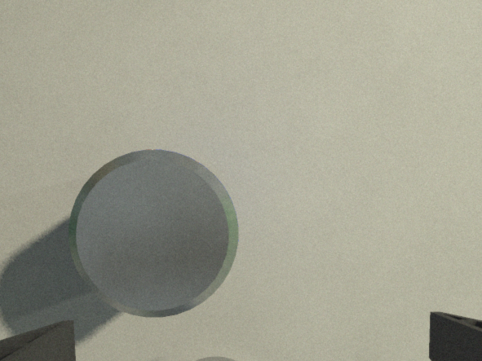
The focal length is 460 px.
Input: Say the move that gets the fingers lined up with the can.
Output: Slide 3.5 centimeters to the left and 2.6 centimeters up.
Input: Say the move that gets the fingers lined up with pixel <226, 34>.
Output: Slide 0.5 centimeters to the left and 12.8 centimeters up.
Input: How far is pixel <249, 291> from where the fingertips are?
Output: I'd put it at 16.2 centimeters.
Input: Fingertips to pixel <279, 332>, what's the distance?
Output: Something like 17.2 centimeters.
